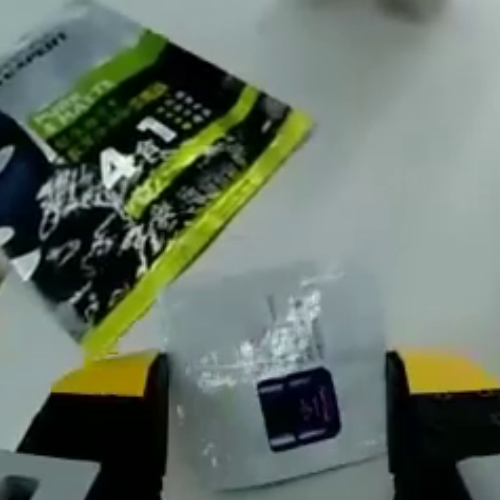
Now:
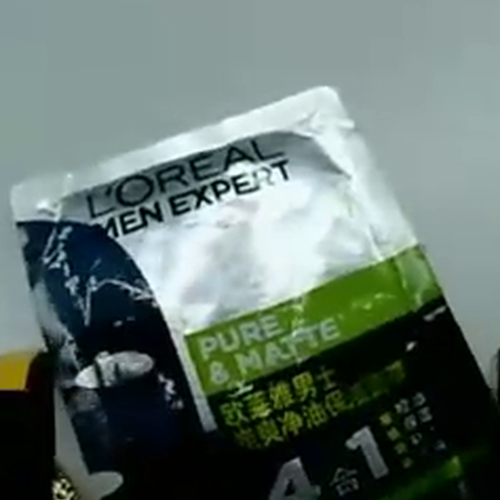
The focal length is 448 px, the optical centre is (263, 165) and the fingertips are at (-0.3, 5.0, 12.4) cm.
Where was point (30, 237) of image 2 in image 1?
out of view
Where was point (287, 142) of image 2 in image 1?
[61, 27]
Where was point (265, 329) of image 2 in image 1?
[72, 99]
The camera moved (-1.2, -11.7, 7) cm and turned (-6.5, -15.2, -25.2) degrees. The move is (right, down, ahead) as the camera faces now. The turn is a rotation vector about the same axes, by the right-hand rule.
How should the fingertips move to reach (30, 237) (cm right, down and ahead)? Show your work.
In image 1: out of view, so can't triangulate
Depth ≈ 13.0 cm
Right of the camera ≈ -7.6 cm
Down from the camera ≈ 2.3 cm
From the fingertips = (right, down, depth) − fingertips = (-7.6, 2.3, 13.0) − (-0.3, 5.0, 12.4) = (-7.3, -2.7, 0.6) cm
Would closing now pinch that exact spot? no
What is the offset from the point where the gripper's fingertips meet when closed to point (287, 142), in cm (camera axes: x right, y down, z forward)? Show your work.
In image 1: (61, 27)
Lens distortion: too large to triangulate
Depth ≈ 14.7 cm
Right of the camera = (x − centre x) × depth ÷ focal length = (287 − 263) × 14.7 ÷ 448 = 0.8 cm
Down from the camera = (y − centre y) × depth ÷ focal length = (142 − 165) × 14.7 ÷ 448 = -0.8 cm
From the fingertips = (right, down, depth) − fingertips = (0.8, -0.8, 14.7) − (-0.3, 5.0, 12.4) = (1.1, -5.8, 2.3) cm
Would closing now pinch that exact spot? no
